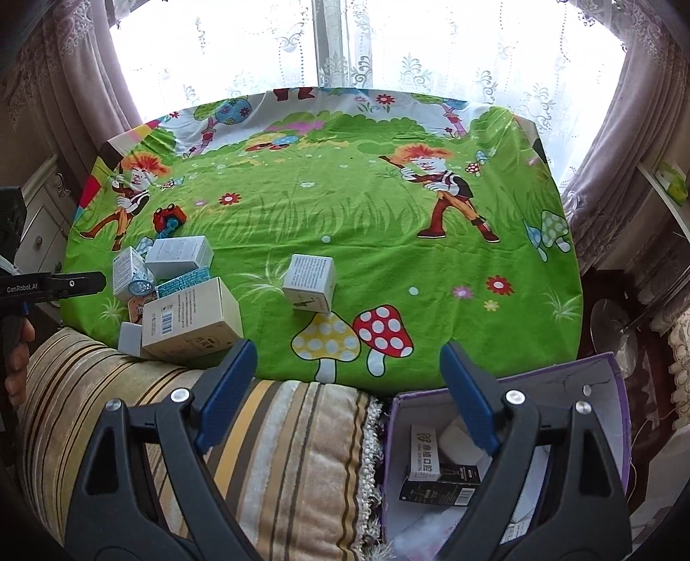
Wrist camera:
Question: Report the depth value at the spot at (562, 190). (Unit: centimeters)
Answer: Approx. 73.9 cm.

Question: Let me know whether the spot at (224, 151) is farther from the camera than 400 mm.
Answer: Yes.

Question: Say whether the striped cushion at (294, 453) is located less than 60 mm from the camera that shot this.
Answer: No.

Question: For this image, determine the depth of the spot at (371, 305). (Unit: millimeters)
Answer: Approx. 267 mm.

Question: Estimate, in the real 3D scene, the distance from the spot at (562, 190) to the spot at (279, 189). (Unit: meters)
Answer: Approx. 1.006 m.

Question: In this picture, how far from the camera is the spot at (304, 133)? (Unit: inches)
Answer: Approx. 20.1 in.

